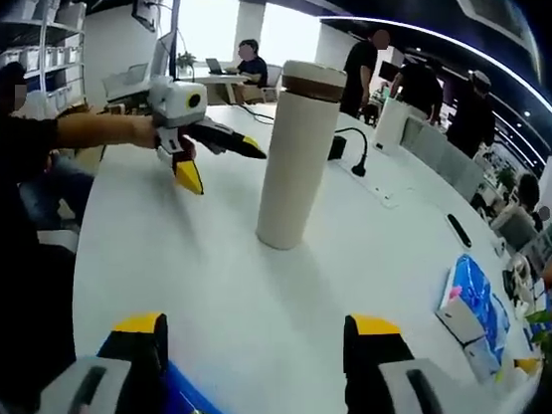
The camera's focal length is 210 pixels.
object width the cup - 6.0 cm.
